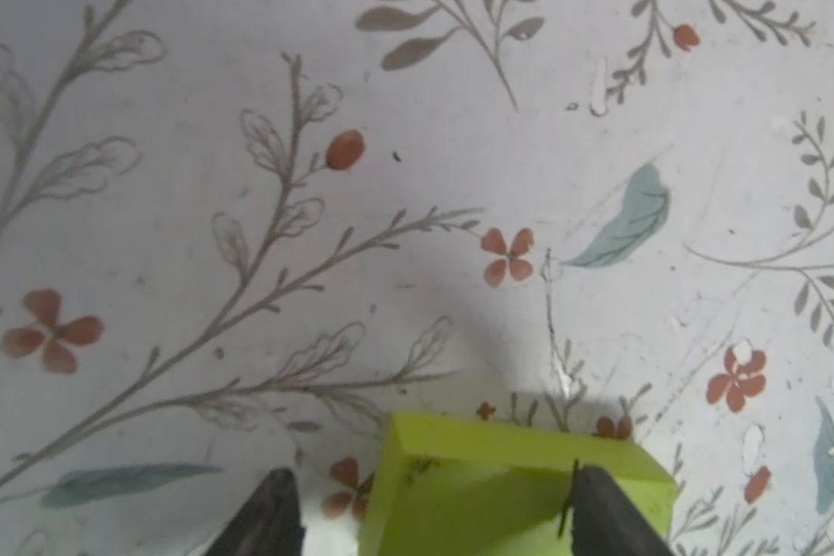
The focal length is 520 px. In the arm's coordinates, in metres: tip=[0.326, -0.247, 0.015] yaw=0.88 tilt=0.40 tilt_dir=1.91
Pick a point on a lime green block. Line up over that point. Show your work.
Lime green block: at (462, 547)
Going straight down, the gripper lands at: (440, 502)
Offset right in the image ≈ 0.004 m
Offset up in the image ≈ -0.010 m
Image right, in the arm's axes = (cos(yaw), sin(yaw)) = (cos(0.88), sin(0.88)) = (0.637, 0.771)
Image up, in the arm's axes = (-sin(yaw), cos(yaw)) = (-0.771, 0.637)
Move = offset right * image right + offset up * image up = 0.004 * (0.637, 0.771) + (-0.010) * (-0.771, 0.637) = (0.010, -0.003) m
Goal = tip + move = (0.326, -0.247) + (0.010, -0.003) = (0.336, -0.250) m
Length of the move = sqrt(0.010^2 + (-0.003)^2) = 0.010 m
Lined up before the move (within 0.02 m)? 0.010 < 0.02, so yes
